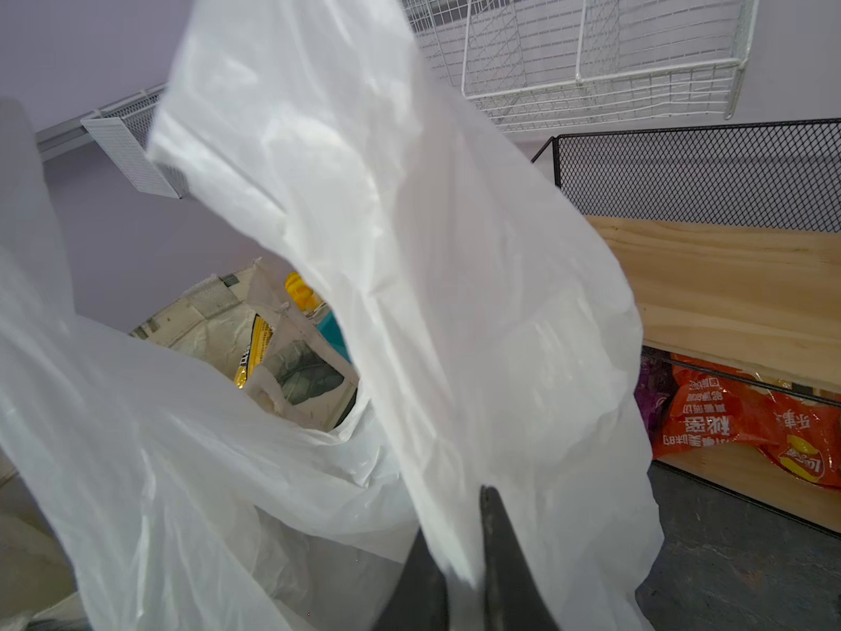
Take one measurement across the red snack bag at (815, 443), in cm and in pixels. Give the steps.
Real span ≈ 6.0 cm
Edge pixels: (806, 479), (825, 405)
Span in pixels = sqrt((825 - 806)^2 + (479 - 405)^2) = 76 px
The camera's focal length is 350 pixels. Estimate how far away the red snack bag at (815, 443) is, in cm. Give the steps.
Depth = focal length * real span / span in pixels = 350 * 6.0 / 76 = 27.6 cm
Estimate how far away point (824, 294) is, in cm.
25.5
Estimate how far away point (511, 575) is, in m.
0.062
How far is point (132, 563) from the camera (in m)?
0.116
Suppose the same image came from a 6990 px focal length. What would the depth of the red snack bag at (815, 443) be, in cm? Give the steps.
Depth = focal length * real span / span in pixels = 6990 * 6.0 / 76 = 551.8 cm
